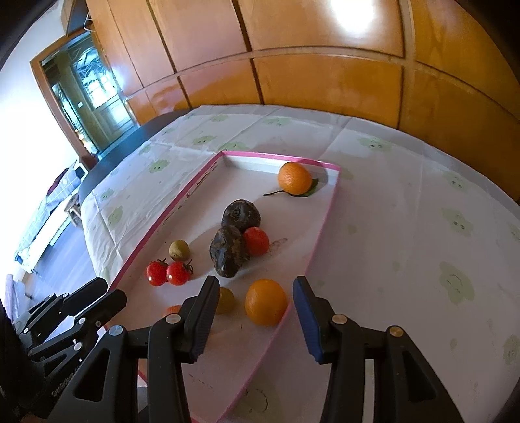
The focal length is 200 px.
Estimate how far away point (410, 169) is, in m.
0.233
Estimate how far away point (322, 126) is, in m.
0.341
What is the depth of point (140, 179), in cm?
39.0
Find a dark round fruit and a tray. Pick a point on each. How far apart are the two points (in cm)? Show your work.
Dark round fruit: pixel (240, 213), depth ≈ 21.0 cm
Tray: pixel (293, 222), depth ≈ 21.9 cm
Offset across the image ≈ 5.8 cm
Depth offset = 21.9 - 21.0 = 0.9 cm
Distance = √(offset across the image² + depth offset²) = √(5.8² + 0.9²) = 5.9 cm
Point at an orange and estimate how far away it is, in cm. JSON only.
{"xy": [266, 298], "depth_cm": 14.5}
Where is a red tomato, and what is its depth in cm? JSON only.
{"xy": [156, 270], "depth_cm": 19.6}
